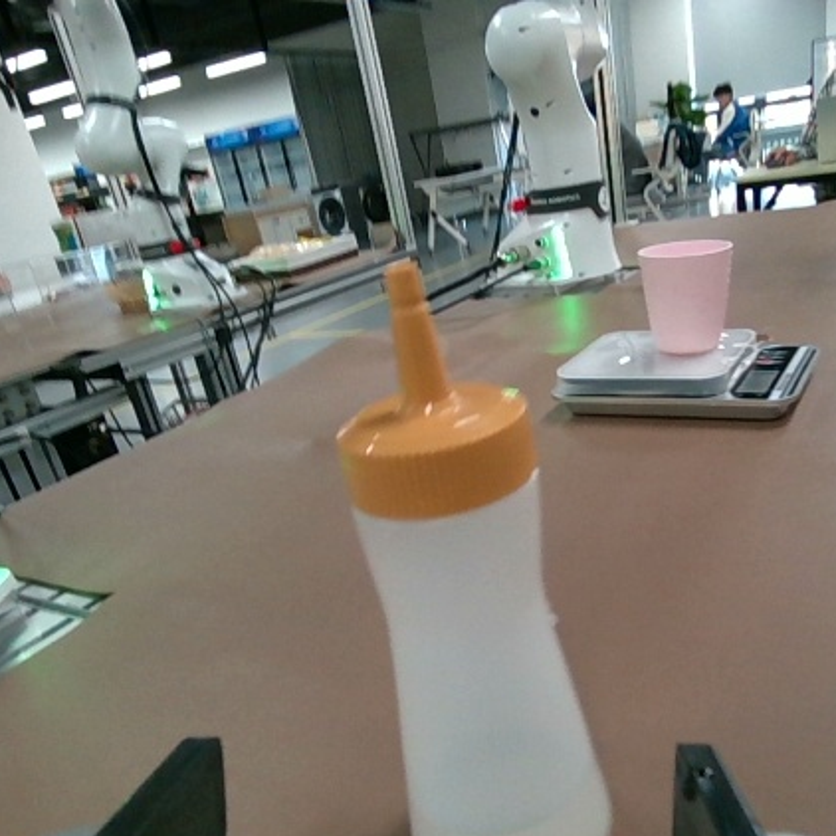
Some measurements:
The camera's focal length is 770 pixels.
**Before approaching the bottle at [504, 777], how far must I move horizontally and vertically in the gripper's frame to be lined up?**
right: 11 millimeters, down: 35 millimeters

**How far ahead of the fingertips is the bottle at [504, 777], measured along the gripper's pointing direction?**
57 millimeters

